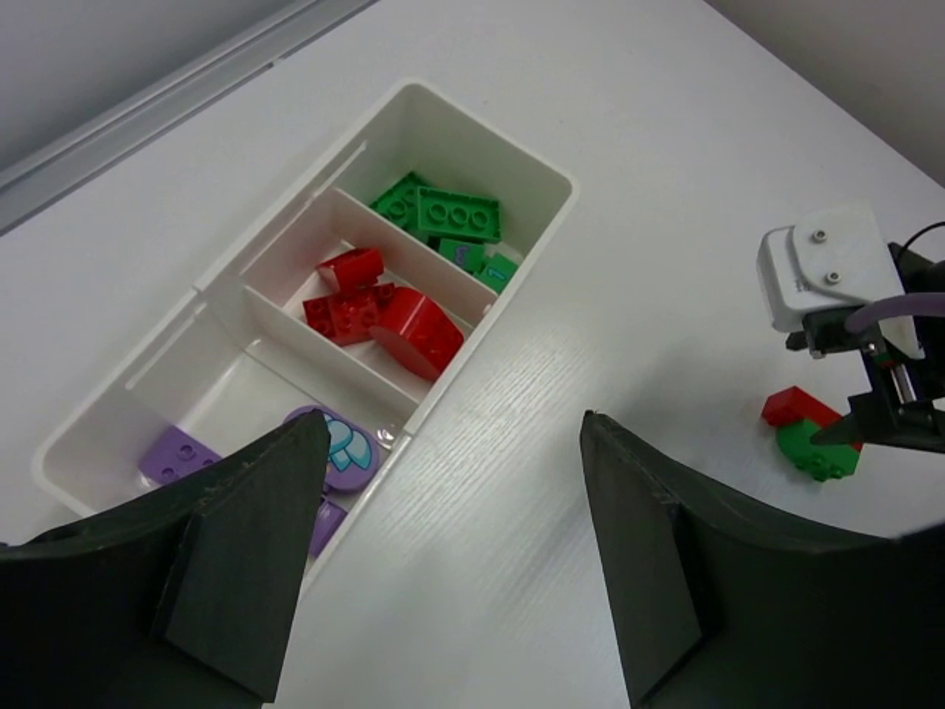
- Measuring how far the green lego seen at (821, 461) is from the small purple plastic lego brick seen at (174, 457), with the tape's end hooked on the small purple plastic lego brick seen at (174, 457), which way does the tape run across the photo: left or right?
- right
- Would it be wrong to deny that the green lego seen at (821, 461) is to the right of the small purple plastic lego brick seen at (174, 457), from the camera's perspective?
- yes
